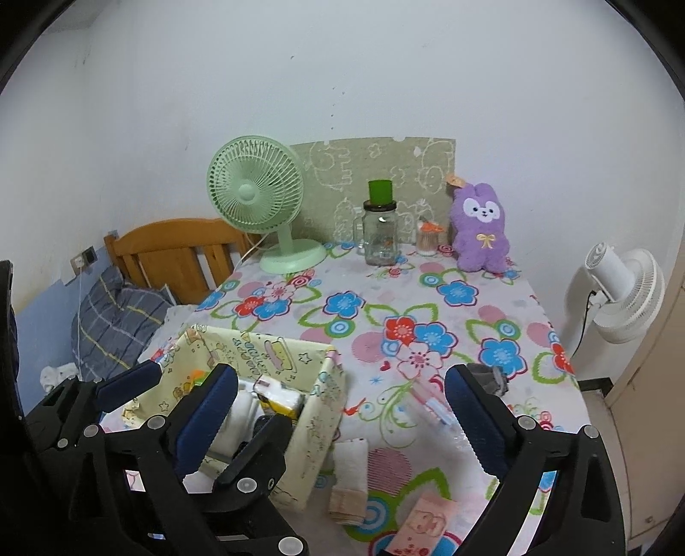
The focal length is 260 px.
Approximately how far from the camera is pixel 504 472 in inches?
2.23

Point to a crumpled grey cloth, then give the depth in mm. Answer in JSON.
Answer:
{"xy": [492, 379], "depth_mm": 262}

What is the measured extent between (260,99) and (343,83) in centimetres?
23.1

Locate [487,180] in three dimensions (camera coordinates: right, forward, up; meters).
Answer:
(0.371, 0.547, 0.285)

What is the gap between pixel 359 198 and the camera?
66.2cm

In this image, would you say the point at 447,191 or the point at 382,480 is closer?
the point at 382,480

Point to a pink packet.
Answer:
(424,523)

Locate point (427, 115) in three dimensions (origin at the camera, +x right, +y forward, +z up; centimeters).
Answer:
(20.9, 50.1, 42.4)

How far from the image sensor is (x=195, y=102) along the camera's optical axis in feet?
1.854

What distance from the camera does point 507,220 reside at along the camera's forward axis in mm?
585

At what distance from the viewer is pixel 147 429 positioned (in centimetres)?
6.1

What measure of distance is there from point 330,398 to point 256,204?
1.315ft

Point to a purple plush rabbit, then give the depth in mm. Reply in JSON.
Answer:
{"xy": [482, 229], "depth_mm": 504}

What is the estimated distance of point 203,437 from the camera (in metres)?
0.076

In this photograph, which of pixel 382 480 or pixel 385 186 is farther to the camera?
pixel 385 186

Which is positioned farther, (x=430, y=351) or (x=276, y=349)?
(x=430, y=351)

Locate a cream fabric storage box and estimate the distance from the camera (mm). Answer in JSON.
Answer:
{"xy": [319, 423], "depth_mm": 208}

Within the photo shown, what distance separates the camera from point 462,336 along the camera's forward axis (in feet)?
1.235

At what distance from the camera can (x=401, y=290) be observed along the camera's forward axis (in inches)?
19.79

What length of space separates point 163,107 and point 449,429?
112.9 cm

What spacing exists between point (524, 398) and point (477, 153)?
55.5 centimetres
